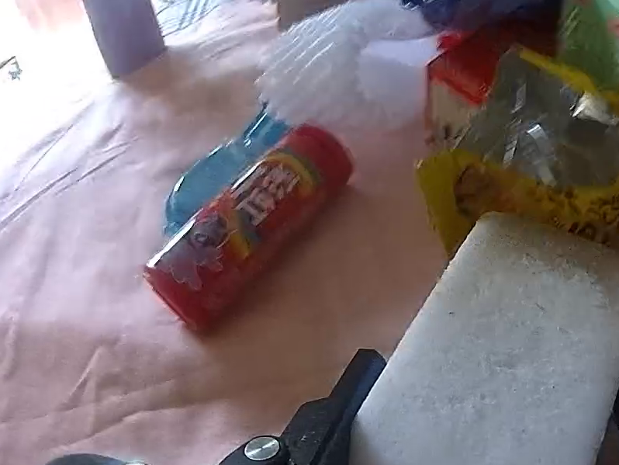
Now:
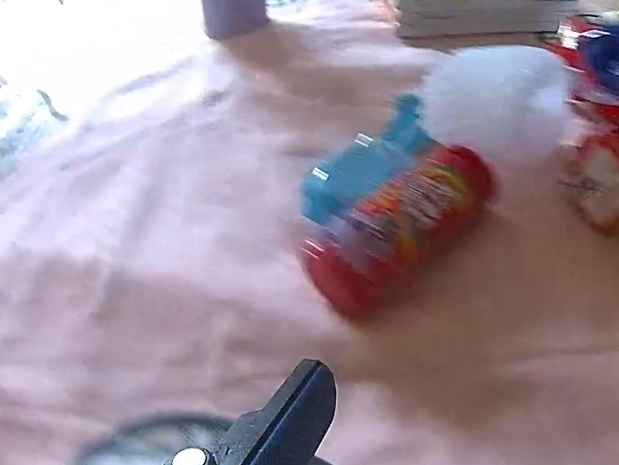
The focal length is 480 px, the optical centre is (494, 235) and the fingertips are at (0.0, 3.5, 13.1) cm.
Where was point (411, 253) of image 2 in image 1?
[243, 253]
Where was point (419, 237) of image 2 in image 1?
[251, 234]
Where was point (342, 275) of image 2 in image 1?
[172, 291]
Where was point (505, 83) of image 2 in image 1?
[325, 41]
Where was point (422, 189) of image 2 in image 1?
[257, 180]
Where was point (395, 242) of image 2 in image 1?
[225, 244]
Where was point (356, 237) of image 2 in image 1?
[185, 248]
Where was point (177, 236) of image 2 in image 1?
[66, 282]
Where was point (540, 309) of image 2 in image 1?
[393, 288]
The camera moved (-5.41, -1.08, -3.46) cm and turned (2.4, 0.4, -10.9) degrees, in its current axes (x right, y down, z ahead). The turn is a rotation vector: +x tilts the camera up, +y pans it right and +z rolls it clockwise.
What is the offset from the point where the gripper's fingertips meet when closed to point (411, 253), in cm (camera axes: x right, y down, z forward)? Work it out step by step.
Same point in image 1: (243, 253)
Lens distortion: too large to triangulate
Estimated depth: about 18.3 cm
Right of the camera = (x - centre x) * depth / focal length = (411 - 494) * 18.3 / 480 = -3.2 cm
Down from the camera = (y - centre y) * depth / focal length = (253 - 235) * 18.3 / 480 = 0.7 cm
From the fingertips = (right, down, depth) - fingertips = (-3.2, 0.7, 18.3) - (0.0, 3.5, 13.1) = (-3.2, -2.8, 5.2) cm
Between the fingers? no
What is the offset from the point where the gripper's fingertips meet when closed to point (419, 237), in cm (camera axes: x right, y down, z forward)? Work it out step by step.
Same point in image 1: (251, 234)
Lens distortion: too large to triangulate
Estimated depth: about 18.6 cm
Right of the camera = (x - centre x) * depth / focal length = (419 - 494) * 18.6 / 480 = -2.9 cm
Down from the camera = (y - centre y) * depth / focal length = (237 - 235) * 18.6 / 480 = 0.1 cm
From the fingertips = (right, down, depth) - fingertips = (-2.9, 0.1, 18.6) - (0.0, 3.5, 13.1) = (-2.9, -3.4, 5.5) cm
Between the fingers? no
